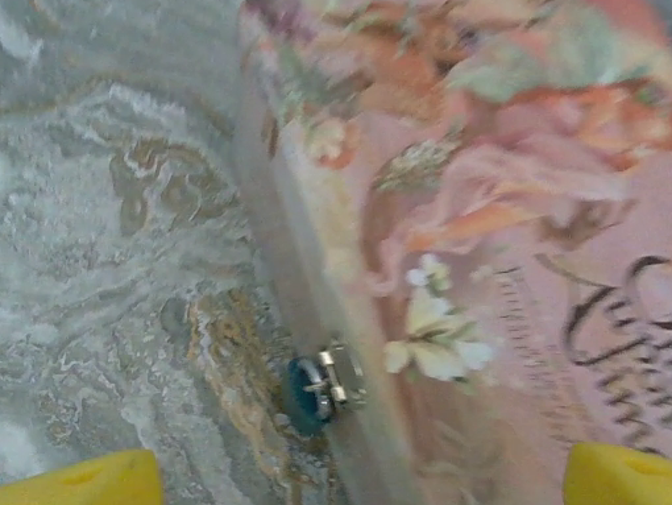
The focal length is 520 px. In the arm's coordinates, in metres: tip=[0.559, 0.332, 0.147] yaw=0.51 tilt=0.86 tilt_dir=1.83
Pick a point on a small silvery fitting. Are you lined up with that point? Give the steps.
Small silvery fitting: at (335, 379)
Where the gripper would land if lowered vertically: (278, 478)
Gap right in the picture ≈ 0.005 m
Gap up in the picture ≈ 0.026 m
Picture right, in the arm's axes = (cos(yaw), sin(yaw)) = (cos(0.51), sin(0.51)) = (0.873, 0.488)
Picture up, in the arm's axes = (-sin(yaw), cos(yaw)) = (-0.488, 0.873)
Move = gap right × picture right + gap up × picture up = 0.005 × (0.873, 0.488) + 0.026 × (-0.488, 0.873) = (-0.008, 0.025) m
Target = tip + move = (0.559, 0.332) + (-0.008, 0.025) = (0.551, 0.357) m
Distance to move = √((-0.008)² + 0.025²) = 0.026 m
Lined up (within 0.02 m)? 0.026 ≥ 0.02, so no
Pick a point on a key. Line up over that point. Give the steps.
Key: at (307, 392)
Where the gripper would land if lowered vertically: (278, 478)
Gap right in the picture ≈ 0.002 m
Gap up in the picture ≈ 0.026 m
Picture right, in the arm's axes = (cos(yaw), sin(yaw)) = (cos(0.51), sin(0.51)) = (0.873, 0.488)
Picture up, in the arm's axes = (-sin(yaw), cos(yaw)) = (-0.488, 0.873)
Move = gap right × picture right + gap up × picture up = 0.002 × (0.873, 0.488) + 0.026 × (-0.488, 0.873) = (-0.011, 0.024) m
Target = tip + move = (0.559, 0.332) + (-0.011, 0.024) = (0.548, 0.356) m
Distance to move = √((-0.011)² + 0.024²) = 0.026 m
Lined up before moving (within 0.02 m)? 0.026 ≥ 0.02, so no
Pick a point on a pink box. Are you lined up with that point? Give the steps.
Pink box: at (527, 261)
Where the gripper would land if lowered vertically: (278, 478)
Gap right in the picture ≈ 0.064 m
Gap up in the picture ≈ 0.061 m
Picture right, in the arm's axes = (cos(yaw), sin(yaw)) = (cos(0.51), sin(0.51)) = (0.873, 0.488)
Picture up, in the arm's axes = (-sin(yaw), cos(yaw)) = (-0.488, 0.873)
Move = gap right × picture right + gap up × picture up = 0.064 × (0.873, 0.488) + 0.061 × (-0.488, 0.873) = (0.026, 0.084) m
Target = tip + move = (0.559, 0.332) + (0.026, 0.084) = (0.585, 0.416) m
Distance to move = √(0.026² + 0.084²) = 0.088 m
Lined up (within 0.02 m)? 0.088 ≥ 0.02, so no
